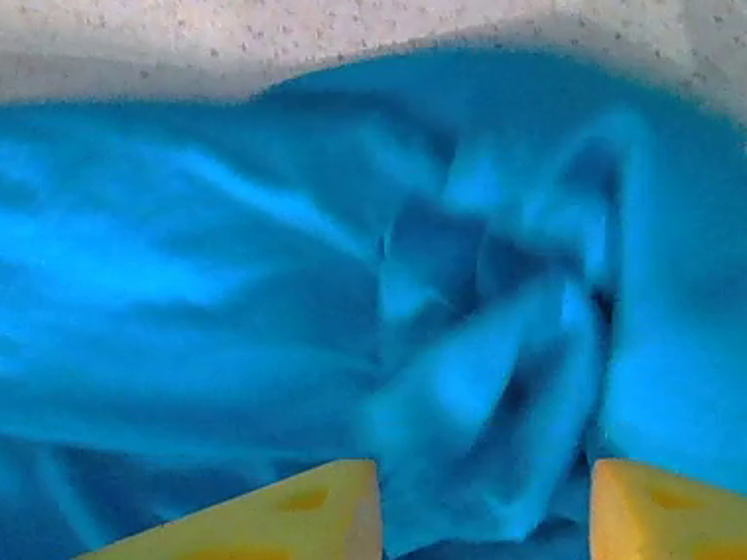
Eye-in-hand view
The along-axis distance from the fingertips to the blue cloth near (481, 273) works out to 16.8 cm.
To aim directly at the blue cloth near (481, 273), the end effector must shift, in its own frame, down.
